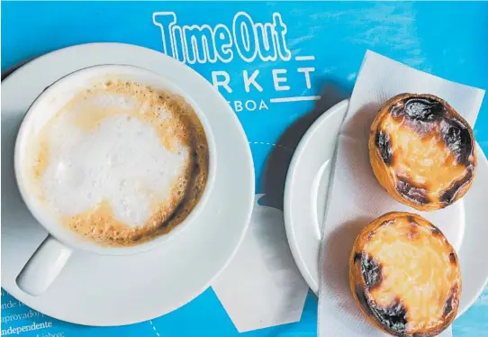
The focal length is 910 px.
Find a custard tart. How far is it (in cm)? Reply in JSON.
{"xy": [422, 151], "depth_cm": 55.3}
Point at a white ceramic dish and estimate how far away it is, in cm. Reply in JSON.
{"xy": [140, 270], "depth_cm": 51.4}
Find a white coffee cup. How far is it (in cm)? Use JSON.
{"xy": [56, 231], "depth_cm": 46.8}
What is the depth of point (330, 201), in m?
0.550
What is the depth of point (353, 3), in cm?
58.8
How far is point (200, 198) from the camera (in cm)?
49.0
